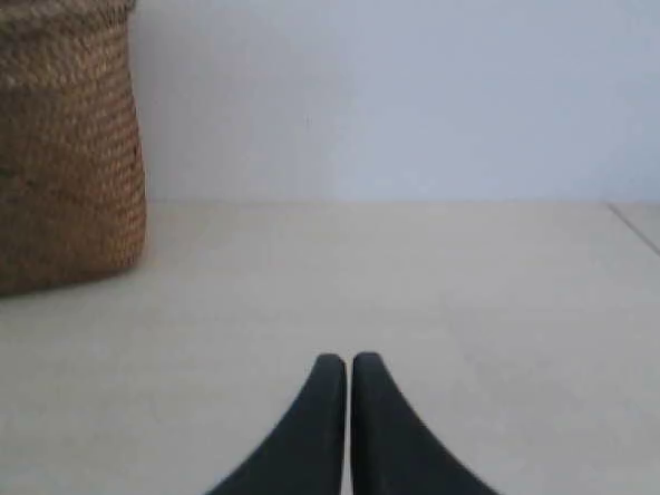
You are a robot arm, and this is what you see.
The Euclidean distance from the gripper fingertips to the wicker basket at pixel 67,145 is 0.42 m.
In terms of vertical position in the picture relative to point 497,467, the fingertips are further up.
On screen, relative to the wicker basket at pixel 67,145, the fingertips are lower.
